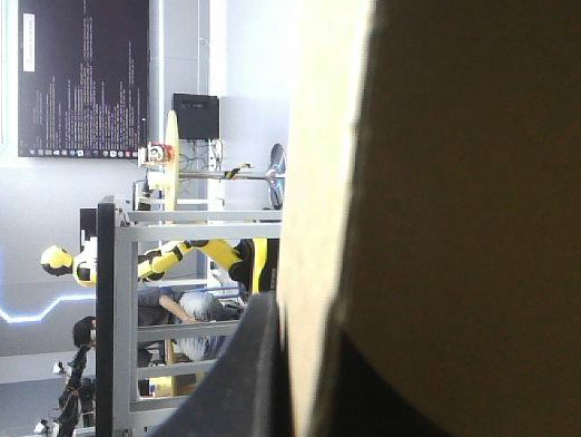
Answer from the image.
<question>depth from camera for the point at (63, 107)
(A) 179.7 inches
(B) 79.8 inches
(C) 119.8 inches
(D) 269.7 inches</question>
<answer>A</answer>
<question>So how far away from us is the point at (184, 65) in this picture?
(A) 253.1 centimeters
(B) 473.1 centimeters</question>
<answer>B</answer>
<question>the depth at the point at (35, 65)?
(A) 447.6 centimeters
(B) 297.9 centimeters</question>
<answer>A</answer>
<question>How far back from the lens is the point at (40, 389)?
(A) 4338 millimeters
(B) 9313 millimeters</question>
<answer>A</answer>
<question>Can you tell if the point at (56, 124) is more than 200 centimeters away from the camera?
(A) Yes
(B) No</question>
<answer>A</answer>
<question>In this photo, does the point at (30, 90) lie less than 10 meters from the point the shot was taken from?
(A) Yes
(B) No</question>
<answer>A</answer>
